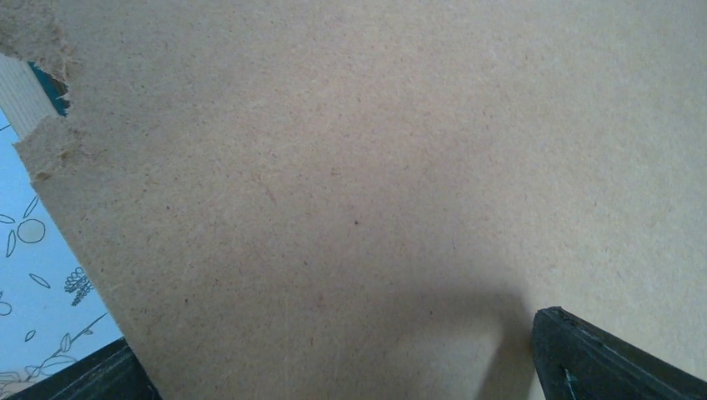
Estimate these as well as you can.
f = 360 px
* **point (129, 377) vs point (30, 71) nearer:** Point (129, 377).
* **estimated depth of point (559, 333):** 8.1 centimetres.
* **point (78, 277) or point (131, 289) farther away:** Point (78, 277).
* **point (543, 312) camera range:** 8.9 centimetres.
* **point (27, 354) observed depth:** 12.8 centimetres.
* **real distance point (131, 289) to point (559, 333):** 9.2 centimetres.
